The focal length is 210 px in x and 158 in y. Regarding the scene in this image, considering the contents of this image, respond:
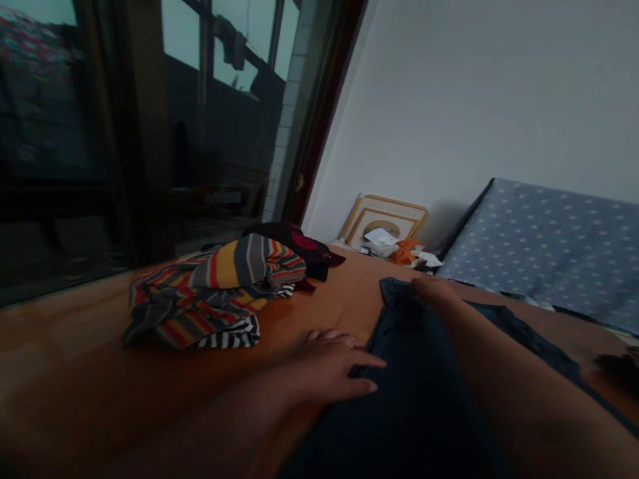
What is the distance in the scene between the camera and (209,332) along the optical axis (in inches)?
11.47

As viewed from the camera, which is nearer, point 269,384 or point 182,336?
point 269,384

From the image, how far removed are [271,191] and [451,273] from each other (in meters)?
1.315

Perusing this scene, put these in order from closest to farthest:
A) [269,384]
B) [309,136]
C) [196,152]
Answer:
[269,384] → [309,136] → [196,152]

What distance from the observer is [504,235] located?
42.96 inches

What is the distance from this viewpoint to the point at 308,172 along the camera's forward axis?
50.30 inches

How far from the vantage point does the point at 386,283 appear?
0.599 meters

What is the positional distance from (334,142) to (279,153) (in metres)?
0.374

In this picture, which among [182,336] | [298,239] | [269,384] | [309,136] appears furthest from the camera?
[309,136]

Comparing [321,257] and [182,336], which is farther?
[321,257]

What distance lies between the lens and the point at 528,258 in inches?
43.25

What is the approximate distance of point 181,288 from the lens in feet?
1.036

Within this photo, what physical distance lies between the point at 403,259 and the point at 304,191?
0.821m

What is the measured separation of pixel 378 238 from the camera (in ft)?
4.580

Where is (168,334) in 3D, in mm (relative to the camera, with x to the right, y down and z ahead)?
(-199, 167, 280)

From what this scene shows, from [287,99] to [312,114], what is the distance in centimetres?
17.5

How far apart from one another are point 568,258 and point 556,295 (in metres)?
0.303

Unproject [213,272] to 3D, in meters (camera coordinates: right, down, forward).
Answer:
(-0.167, 0.070, 0.337)

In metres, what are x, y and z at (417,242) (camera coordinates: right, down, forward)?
(0.621, 0.024, 1.329)

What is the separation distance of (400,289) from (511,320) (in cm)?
29.8

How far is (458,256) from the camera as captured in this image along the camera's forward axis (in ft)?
3.893

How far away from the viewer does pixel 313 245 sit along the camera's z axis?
0.586 metres

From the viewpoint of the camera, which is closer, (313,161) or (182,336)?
(182,336)
